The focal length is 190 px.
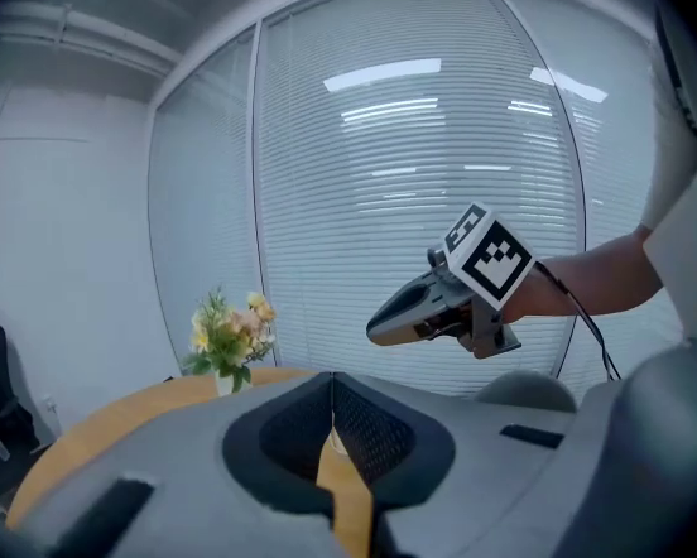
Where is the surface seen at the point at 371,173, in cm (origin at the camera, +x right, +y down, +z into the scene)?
(7.5, -32.1, 54.0)

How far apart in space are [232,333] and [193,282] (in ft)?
2.905

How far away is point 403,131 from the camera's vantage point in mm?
488

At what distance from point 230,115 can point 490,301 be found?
3.615 ft

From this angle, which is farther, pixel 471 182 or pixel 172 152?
pixel 172 152

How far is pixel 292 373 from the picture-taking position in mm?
577

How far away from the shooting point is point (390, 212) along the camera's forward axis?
549 mm

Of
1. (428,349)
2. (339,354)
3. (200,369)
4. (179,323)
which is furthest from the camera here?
(179,323)

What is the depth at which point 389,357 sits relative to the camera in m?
0.634

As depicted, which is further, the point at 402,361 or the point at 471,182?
the point at 402,361

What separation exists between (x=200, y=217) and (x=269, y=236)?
45.9 centimetres

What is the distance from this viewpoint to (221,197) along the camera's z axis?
0.695 m

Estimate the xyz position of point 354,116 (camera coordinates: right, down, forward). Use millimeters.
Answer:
(29, -527, 511)

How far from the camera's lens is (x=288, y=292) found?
27.57 inches

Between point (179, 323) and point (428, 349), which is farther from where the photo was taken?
point (179, 323)

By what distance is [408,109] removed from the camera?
466 mm

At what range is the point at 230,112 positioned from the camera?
605 millimetres

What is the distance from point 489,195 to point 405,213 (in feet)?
0.832

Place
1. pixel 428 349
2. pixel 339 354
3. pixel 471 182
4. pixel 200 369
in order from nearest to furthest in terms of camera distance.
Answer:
pixel 200 369
pixel 471 182
pixel 428 349
pixel 339 354

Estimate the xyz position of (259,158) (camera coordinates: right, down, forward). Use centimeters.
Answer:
(-33.6, -47.2, 61.8)

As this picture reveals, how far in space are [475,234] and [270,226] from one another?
673 millimetres

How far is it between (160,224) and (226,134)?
2.557ft

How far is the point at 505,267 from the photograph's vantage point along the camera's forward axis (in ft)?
0.464
